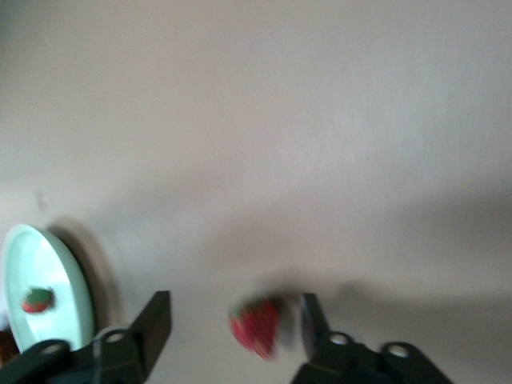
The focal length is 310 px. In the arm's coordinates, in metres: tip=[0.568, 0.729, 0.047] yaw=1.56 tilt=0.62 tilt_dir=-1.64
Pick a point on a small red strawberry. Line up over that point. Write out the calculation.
Small red strawberry: pixel (254, 319)
Spot straight below the gripper: (282, 279)
Gap right in the picture ≈ -0.007 m
Gap up in the picture ≈ -0.020 m
Picture right, in the arm's axes = (cos(yaw), sin(yaw)) = (cos(1.56), sin(1.56)) = (0.011, 1.000)
Picture up, in the arm's axes = (-sin(yaw), cos(yaw)) = (-1.000, 0.011)
Move = gap right × picture right + gap up × picture up = -0.007 × (0.011, 1.000) + (-0.020) × (-1.000, 0.011) = (0.020, -0.007) m
Target = tip + move = (0.568, 0.729) + (0.020, -0.007) = (0.588, 0.722) m
Length of the move = √(0.020² + (-0.007)²) = 0.021 m
Already lined up (within 0.02 m)? 0.021 ≥ 0.02, so no
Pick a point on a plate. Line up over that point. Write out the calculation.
Plate: pixel (38, 260)
Spot straight below the gripper: (282, 279)
Gap right in the picture ≈ -0.359 m
Gap up in the picture ≈ -0.044 m (measured parallel to the ground, though from here the point appears above the landing spot)
Picture right, in the arm's axes = (cos(yaw), sin(yaw)) = (cos(1.56), sin(1.56)) = (0.011, 1.000)
Picture up, in the arm's axes = (-sin(yaw), cos(yaw)) = (-1.000, 0.011)
Move = gap right × picture right + gap up × picture up = -0.359 × (0.011, 1.000) + (-0.044) × (-1.000, 0.011) = (0.040, -0.359) m
Target = tip + move = (0.568, 0.729) + (0.040, -0.359) = (0.608, 0.370) m
Length of the move = √(0.040² + (-0.359)²) = 0.361 m
Already lined up (within 0.02 m)? 0.361 ≥ 0.02, so no
